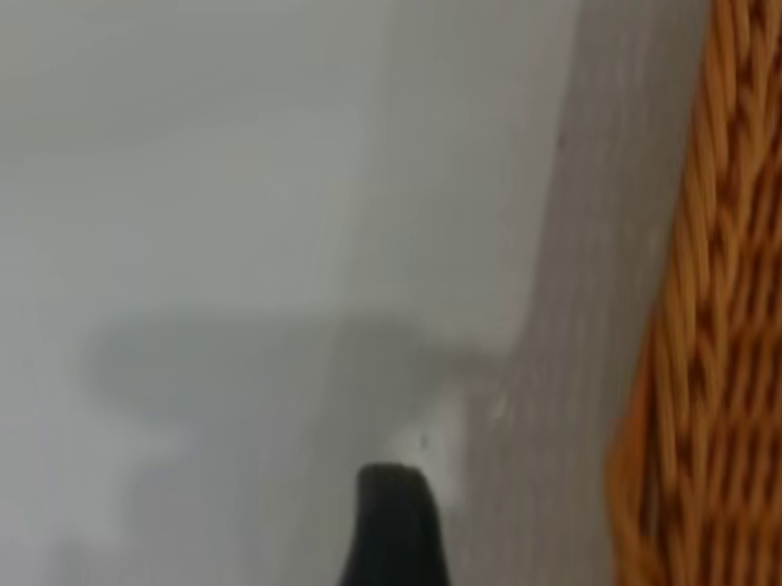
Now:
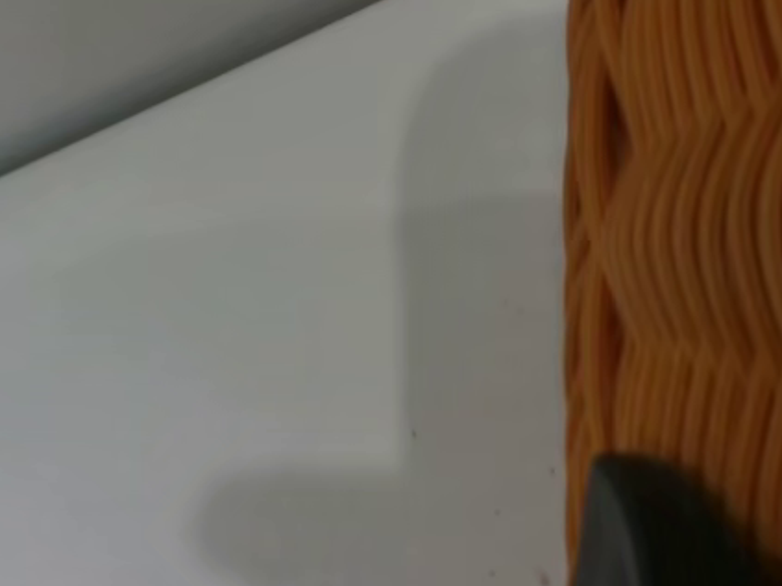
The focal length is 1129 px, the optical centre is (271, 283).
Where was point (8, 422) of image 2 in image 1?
out of view
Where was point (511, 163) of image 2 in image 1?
out of view
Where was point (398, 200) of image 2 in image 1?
out of view
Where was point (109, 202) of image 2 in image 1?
out of view
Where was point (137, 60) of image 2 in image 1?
out of view
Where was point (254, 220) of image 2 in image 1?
out of view
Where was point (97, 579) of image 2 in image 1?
[133, 98]
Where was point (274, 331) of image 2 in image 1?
out of view
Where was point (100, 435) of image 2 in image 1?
out of view
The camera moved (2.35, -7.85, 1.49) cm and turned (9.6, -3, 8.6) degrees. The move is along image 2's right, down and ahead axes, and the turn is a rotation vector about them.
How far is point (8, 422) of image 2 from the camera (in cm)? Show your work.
Match in image 1: out of view, so can't triangulate
Depth by eye ≈ 34.2 cm
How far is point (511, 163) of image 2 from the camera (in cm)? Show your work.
Match in image 1: out of view, so can't triangulate
Depth by eye ≈ 35.1 cm
